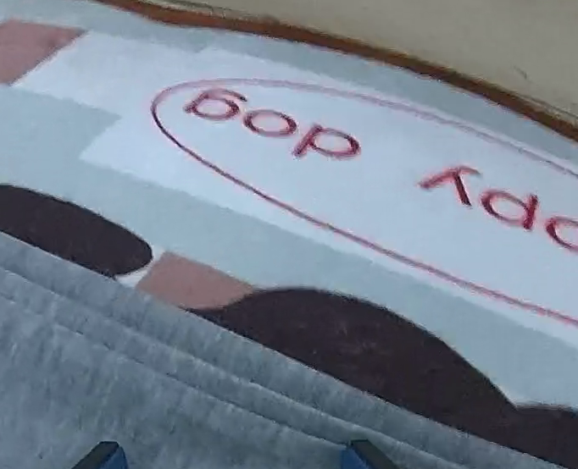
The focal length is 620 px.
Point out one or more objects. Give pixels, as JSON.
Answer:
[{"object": "patterned rug", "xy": [70, 126]}]

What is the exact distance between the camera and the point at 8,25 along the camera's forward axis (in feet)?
1.12

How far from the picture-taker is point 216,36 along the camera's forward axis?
1.098ft

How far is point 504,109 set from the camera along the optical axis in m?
0.31

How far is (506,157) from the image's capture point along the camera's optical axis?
28.1 centimetres

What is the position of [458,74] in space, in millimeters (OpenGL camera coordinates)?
(89, 85, -316)

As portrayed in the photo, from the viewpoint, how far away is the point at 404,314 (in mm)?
212

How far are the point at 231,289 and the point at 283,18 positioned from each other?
0.596ft

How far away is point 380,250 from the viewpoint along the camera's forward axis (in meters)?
0.23

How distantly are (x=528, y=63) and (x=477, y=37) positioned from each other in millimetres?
28

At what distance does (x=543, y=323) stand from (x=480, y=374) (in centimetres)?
3.8

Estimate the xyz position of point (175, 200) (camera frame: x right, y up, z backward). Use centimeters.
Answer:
(-4.4, 1.4, -24.3)

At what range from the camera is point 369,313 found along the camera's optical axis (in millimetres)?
211

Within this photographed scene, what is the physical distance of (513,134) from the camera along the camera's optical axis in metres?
0.30
